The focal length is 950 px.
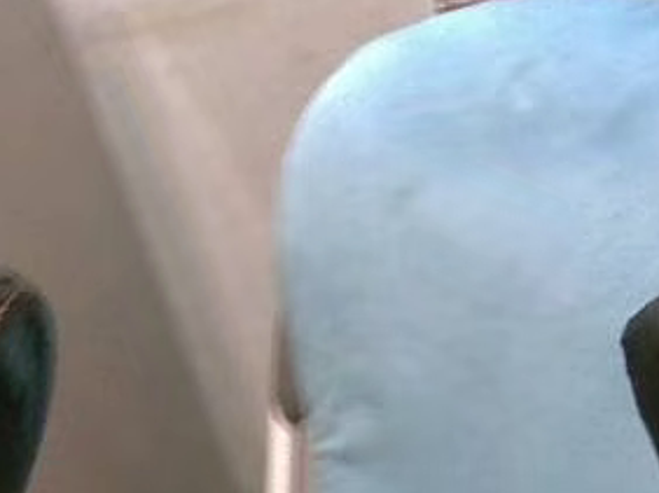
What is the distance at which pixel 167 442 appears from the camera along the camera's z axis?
84.2 cm

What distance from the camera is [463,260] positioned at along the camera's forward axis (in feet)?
1.62

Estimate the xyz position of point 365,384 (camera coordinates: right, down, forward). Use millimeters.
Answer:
(19, 78, 531)

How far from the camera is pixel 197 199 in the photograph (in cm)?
81.1

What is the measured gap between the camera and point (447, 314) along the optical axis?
50.1 centimetres

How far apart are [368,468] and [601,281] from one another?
0.17 m

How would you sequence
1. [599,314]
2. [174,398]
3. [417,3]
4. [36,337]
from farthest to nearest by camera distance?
[174,398], [417,3], [599,314], [36,337]

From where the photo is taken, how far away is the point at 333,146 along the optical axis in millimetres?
546

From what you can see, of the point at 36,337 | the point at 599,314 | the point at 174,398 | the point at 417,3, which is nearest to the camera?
the point at 36,337

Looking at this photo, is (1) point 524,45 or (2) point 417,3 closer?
(1) point 524,45

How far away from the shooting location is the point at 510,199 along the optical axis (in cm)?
48.1

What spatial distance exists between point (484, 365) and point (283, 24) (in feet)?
1.09

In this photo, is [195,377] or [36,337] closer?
[36,337]

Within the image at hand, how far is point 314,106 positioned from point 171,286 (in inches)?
13.24

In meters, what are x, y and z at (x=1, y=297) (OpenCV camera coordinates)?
(-0.030, 0.005, 0.086)

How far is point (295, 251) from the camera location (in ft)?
1.83

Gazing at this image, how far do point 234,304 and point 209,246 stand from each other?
5.8 centimetres

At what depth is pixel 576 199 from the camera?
465 mm

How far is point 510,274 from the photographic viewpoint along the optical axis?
0.48 meters

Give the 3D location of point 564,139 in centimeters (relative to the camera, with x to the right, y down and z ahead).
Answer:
(11.3, -5.2, 46.9)

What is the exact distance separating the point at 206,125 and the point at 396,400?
343mm

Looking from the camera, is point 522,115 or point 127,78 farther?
point 127,78

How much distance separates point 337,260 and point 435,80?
0.11 metres
